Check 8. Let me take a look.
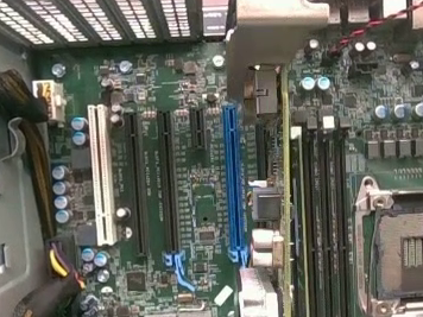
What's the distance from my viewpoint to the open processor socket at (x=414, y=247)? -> ~11.7 inches.
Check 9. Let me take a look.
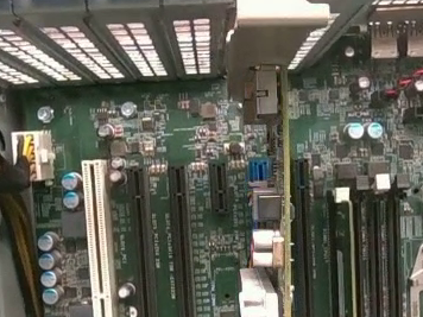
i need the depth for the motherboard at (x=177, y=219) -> ~9.2 inches.
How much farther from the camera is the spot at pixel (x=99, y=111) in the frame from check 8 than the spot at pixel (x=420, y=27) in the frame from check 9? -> 2.4 inches.
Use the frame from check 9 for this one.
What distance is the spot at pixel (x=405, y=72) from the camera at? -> ~9.5 inches.
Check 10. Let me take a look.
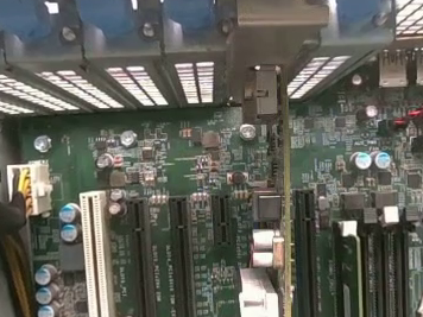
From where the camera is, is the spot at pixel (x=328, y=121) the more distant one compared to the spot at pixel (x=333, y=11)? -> Yes.
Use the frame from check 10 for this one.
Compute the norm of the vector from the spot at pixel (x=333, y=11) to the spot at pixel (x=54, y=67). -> ~3.0 inches.
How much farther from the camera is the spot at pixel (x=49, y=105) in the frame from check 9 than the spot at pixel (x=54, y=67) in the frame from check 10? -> 4.3 inches.
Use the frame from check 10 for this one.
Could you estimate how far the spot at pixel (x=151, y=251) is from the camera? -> ~9.1 inches.
